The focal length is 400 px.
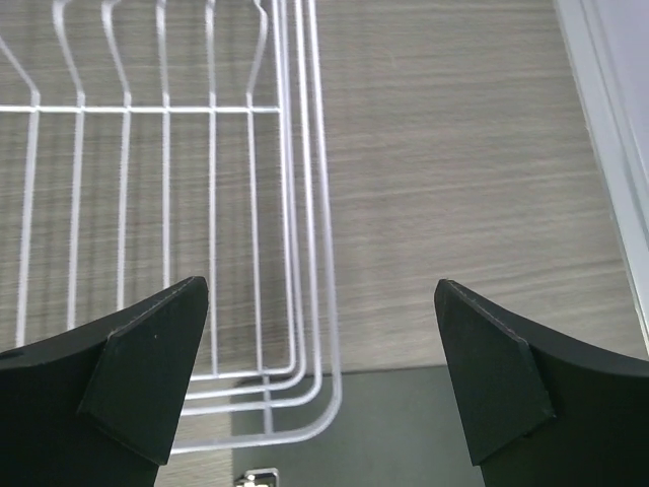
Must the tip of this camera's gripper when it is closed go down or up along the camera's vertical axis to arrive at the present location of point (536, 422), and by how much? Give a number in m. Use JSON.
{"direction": "down", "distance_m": 0.018}

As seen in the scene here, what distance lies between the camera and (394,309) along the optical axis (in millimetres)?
305

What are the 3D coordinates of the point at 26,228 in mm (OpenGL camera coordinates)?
(-214, 10, -282)

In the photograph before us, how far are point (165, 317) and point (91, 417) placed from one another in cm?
3.8

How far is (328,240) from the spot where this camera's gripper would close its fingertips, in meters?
0.160

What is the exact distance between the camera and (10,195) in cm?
28.5

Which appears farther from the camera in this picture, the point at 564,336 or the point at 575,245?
the point at 575,245

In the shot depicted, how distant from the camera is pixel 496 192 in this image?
338mm

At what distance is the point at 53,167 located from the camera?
0.960ft

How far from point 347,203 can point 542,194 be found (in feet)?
0.569

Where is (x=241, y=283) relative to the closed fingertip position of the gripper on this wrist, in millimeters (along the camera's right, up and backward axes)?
(-59, -12, -144)

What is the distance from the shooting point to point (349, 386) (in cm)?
28.7

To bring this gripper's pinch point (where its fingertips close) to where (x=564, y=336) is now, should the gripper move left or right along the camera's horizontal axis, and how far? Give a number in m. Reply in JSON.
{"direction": "right", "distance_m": 0.059}

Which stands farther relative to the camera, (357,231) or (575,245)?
(575,245)

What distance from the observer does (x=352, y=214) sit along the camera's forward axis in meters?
0.316

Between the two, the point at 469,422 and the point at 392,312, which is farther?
the point at 392,312

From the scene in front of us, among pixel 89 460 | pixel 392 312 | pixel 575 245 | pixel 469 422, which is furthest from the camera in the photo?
pixel 575 245

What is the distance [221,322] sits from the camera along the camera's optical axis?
0.941 ft

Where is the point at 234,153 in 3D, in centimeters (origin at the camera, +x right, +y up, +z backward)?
(-7.2, 7.0, -31.3)

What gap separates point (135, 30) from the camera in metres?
0.324

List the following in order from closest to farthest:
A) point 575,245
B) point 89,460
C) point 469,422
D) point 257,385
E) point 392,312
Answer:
1. point 89,460
2. point 469,422
3. point 257,385
4. point 392,312
5. point 575,245

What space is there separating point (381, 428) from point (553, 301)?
174mm

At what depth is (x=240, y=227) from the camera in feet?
0.990

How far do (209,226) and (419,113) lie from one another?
0.201 meters

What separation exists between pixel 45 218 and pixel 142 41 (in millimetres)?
162

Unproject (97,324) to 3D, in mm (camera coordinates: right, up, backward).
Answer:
(-57, -20, -99)

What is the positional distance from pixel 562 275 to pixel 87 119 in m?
0.402
